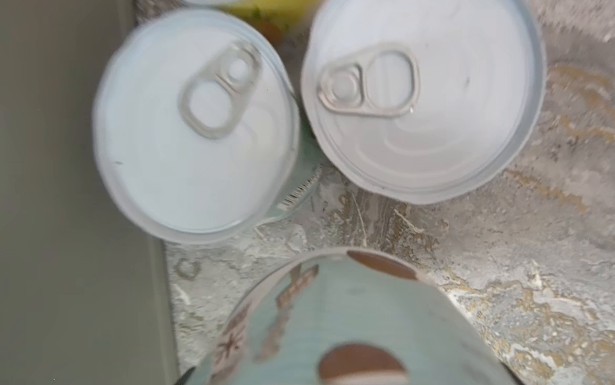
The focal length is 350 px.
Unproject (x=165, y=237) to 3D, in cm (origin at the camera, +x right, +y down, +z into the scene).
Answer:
(-4.9, 1.4, 12.8)

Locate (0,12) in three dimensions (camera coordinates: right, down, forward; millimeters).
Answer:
(-104, -58, 129)

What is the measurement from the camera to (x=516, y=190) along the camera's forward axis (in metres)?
0.16

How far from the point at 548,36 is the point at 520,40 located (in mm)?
74

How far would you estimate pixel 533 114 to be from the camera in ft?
0.33

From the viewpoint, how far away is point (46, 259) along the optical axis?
13.7 cm

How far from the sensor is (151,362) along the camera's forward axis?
0.19 m

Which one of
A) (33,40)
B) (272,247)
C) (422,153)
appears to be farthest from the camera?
(272,247)

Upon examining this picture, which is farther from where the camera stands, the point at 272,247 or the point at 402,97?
the point at 272,247

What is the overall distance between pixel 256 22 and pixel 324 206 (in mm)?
84

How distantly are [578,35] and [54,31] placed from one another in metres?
0.23

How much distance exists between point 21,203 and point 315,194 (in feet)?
0.37

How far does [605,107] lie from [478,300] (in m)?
0.10

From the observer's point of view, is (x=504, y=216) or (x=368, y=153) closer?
(x=368, y=153)

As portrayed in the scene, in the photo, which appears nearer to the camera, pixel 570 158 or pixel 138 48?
pixel 138 48

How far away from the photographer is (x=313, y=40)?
0.11 metres

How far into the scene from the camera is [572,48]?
0.15 meters

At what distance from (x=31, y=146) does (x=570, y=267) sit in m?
0.23

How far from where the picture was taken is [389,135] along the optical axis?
113 millimetres

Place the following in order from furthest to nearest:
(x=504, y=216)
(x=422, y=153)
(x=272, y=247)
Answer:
(x=272, y=247), (x=504, y=216), (x=422, y=153)

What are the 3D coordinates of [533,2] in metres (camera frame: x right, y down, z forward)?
(0.106, -0.083, 0.154)

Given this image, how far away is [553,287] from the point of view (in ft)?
0.52

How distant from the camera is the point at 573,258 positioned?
0.15 meters
